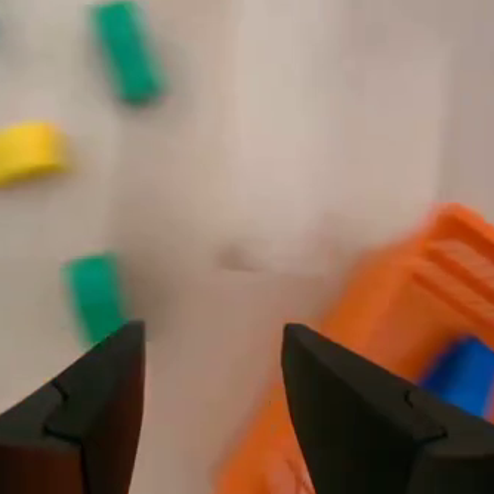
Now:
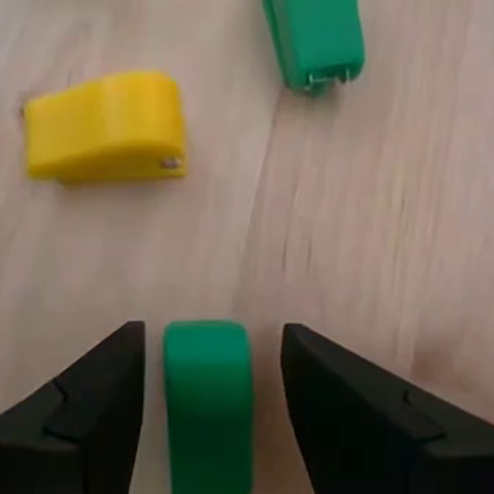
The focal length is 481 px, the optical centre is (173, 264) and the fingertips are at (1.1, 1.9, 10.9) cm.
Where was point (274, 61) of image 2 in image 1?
[112, 80]
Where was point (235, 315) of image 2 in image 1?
[110, 244]
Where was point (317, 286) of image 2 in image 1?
[157, 219]
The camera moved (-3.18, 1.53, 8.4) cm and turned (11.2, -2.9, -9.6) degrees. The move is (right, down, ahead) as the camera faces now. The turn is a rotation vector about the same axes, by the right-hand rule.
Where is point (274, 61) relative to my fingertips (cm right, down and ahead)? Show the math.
Same point in image 1: (112, 80)
Lens distortion: small
Without the rotation = (112, 80) rotated by (-11.2, 2.9, 9.6) degrees = (161, 177)
Disparity in y = 177 − 61 = 116 px
Pixels from centre = 177 − 264 = -87 px
Depth = (focal length × move down − pixels from centre × move ahead) / disparity = (481 × 1.53 − (-87) × 8.4) / 116 = (735.93 − (-730.8)) / 116 = 1466.73 / 116 = 12.6 cm
Right of the camera = (x − centre x) × depth / focal length = (274 − 173) × 12.6 / 481 = 2.6 cm
Down from the camera = (y − centre y) × depth / focal length = (61 − 264) × 12.6 / 481 = -5.3 cm
Offset = (right, down, depth) − fingertips = (2.6, -5.3, 12.6) − (1.1, 1.9, 10.9) = (1.5, -7.2, 1.7) cm
Would closing now pinch that exact spot? no
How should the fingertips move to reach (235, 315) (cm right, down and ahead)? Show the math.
Same point in image 1: (110, 244)
Lens distortion: small
Without the rotation = (110, 244) rotated by (-11.2, 2.9, 9.6) degrees = (130, 330)
Disparity in x = 130 − 235 = -105 px
Pixels from centre = 130 − 173 = -43 px
Depth = (focal length × move right − pixels from centre × move ahead) / disparity = (481 × (-3.18) − (-43) × 8.4) / (-105) = (-1529.58 − (-361.2)) / (-105) = -1168.38 / (-105) = 11.1 cm
Right of the camera = (x − centre x) × depth / focal length = (235 − 173) × 11.1 / 481 = 1.4 cm
Down from the camera = (y − centre y) × depth / focal length = (315 − 264) × 11.1 / 481 = 1.2 cm
Offset = (right, down, depth) − fingertips = (1.4, 1.2, 11.1) − (1.1, 1.9, 10.9) = (0.3, -0.7, 0.2) cm
Would closing now pinch that exact spot? yes
